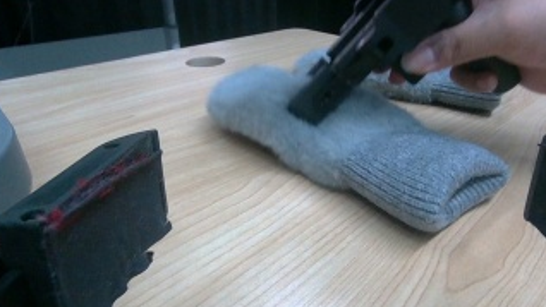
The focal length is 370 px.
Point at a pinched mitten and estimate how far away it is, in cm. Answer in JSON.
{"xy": [370, 153], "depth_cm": 21.4}
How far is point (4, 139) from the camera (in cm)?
9.3
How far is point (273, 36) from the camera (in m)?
0.629
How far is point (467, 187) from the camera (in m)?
0.208
